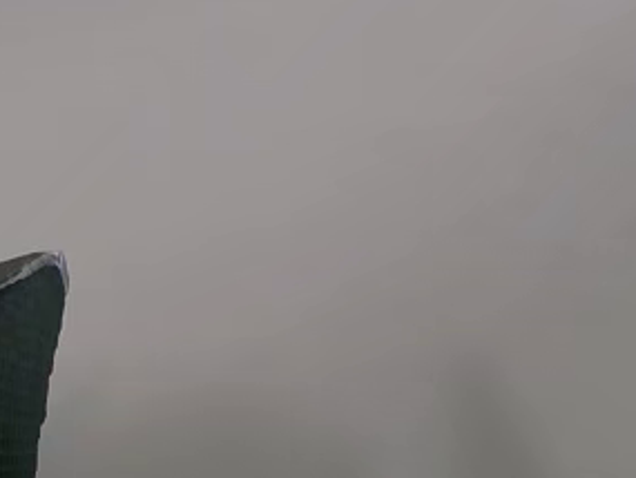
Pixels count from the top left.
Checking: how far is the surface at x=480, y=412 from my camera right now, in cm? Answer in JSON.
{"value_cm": 15.0}
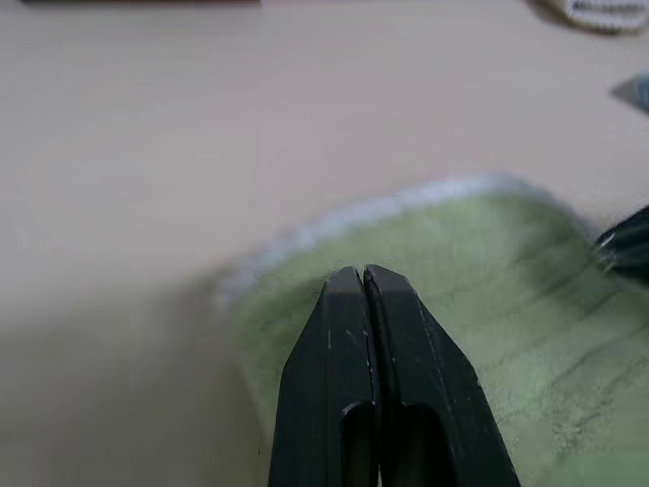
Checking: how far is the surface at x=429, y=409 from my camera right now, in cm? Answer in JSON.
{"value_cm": 5.7}
